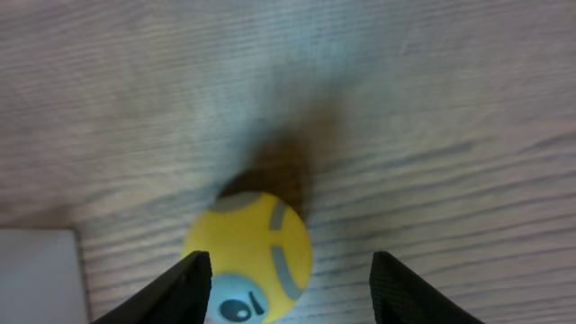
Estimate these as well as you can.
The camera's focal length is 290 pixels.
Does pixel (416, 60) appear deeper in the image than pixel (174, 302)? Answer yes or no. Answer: yes
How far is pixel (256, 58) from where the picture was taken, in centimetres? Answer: around 14.3cm
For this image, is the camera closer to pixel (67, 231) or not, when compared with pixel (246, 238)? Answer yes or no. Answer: no
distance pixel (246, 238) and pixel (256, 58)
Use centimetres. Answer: around 8.6cm
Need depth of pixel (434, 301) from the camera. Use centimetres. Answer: around 6.1cm
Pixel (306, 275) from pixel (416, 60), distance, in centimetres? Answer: around 11.3cm
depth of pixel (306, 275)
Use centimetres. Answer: around 12.9cm
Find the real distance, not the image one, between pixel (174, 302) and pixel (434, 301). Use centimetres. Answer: around 5.8cm
